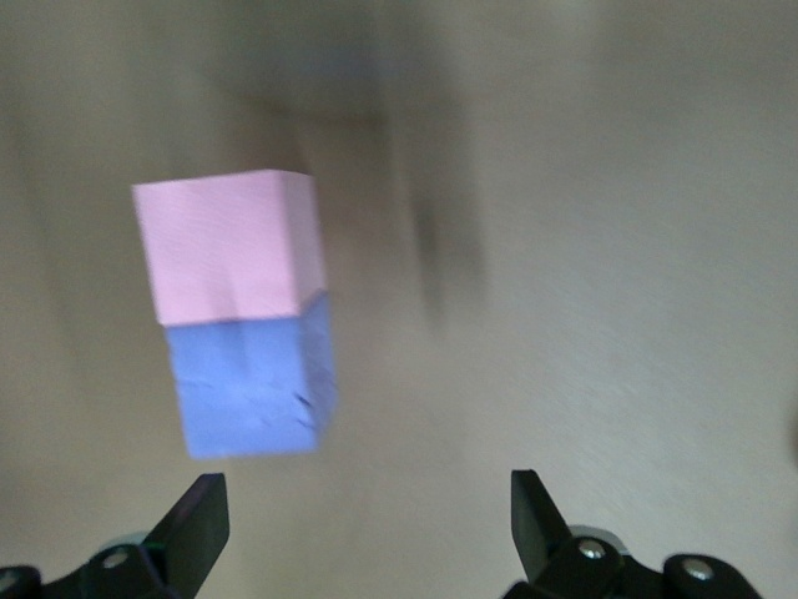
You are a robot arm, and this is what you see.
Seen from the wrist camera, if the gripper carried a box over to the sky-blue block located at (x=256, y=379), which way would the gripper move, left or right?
Left.

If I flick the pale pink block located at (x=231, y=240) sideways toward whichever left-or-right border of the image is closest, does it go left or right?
Left.

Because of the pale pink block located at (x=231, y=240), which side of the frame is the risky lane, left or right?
Left.

